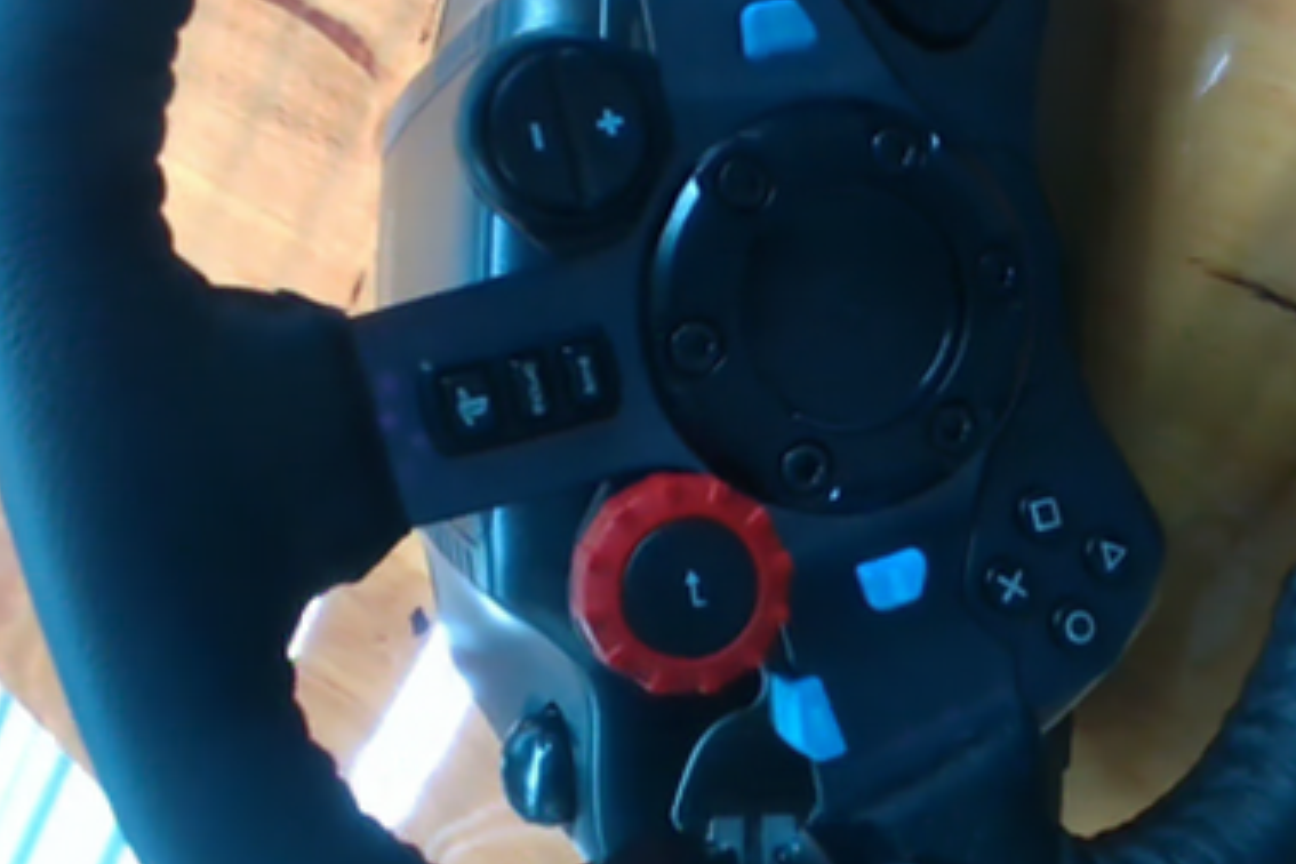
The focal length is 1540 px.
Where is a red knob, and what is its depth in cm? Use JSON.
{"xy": [680, 567], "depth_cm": 24.6}
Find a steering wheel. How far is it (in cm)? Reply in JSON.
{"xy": [214, 492], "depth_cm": 21.8}
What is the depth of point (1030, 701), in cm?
27.6
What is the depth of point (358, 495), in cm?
23.4
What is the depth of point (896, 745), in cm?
26.9
